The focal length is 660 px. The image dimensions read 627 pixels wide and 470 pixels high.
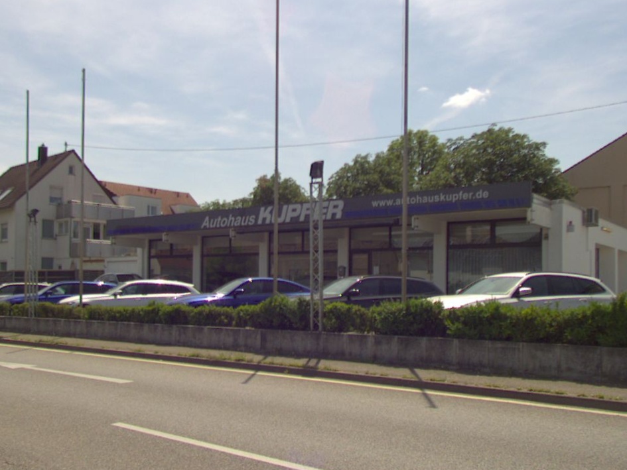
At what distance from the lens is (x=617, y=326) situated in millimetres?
9013

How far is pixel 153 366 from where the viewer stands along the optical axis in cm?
1167

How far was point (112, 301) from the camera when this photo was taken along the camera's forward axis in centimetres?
1944

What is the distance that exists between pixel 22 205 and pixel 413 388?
44.5 meters

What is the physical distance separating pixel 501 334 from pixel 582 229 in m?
15.2

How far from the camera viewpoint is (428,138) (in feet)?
234

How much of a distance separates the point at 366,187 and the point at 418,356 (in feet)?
137

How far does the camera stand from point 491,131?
48.8 meters

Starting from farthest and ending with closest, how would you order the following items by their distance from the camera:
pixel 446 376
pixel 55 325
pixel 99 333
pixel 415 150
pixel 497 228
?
1. pixel 415 150
2. pixel 497 228
3. pixel 55 325
4. pixel 99 333
5. pixel 446 376

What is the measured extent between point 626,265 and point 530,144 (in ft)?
57.6

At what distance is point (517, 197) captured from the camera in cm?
2033

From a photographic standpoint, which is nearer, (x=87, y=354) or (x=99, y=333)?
(x=87, y=354)

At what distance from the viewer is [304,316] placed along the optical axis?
1217 centimetres

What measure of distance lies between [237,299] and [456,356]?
8.20 metres

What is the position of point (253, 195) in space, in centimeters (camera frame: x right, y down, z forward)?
(-545, -338, 5878)

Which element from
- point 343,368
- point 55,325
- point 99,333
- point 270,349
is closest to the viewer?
point 343,368

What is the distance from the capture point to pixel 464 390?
8617mm

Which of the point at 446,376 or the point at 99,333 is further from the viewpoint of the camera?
the point at 99,333

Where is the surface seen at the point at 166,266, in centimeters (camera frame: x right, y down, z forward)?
(-776, 158, 3430)

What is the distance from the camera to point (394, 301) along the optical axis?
11183 mm

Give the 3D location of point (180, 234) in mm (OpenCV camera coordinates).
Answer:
(-5834, -39, 28469)

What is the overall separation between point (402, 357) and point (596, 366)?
2863mm

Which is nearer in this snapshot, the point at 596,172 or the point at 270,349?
the point at 270,349
